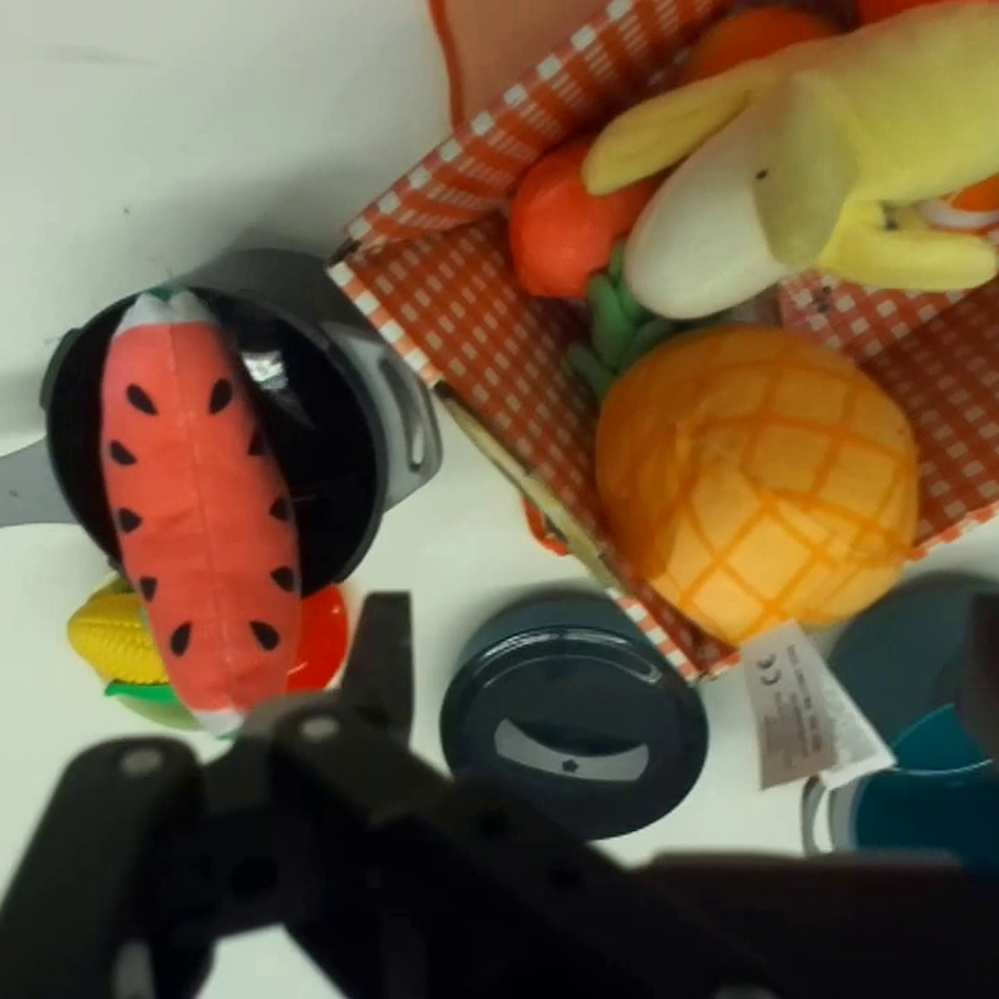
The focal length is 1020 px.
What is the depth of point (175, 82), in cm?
36.0
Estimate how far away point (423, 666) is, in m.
0.46
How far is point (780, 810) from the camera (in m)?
0.48
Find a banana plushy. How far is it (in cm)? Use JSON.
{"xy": [927, 104], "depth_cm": 25.0}
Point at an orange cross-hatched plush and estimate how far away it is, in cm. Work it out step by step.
Position in the image: (761, 472)
Opposite edges: (604, 521), (913, 435)
Span in the image = sqrt((913 - 604)^2 + (521 - 435)^2) = 321 px
True span ≈ 8.9 cm
Distance from the camera = focal length * true span / span in the image = 1020 * 8.9 / 321 = 28.3 cm
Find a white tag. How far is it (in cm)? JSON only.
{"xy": [804, 713], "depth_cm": 25.9}
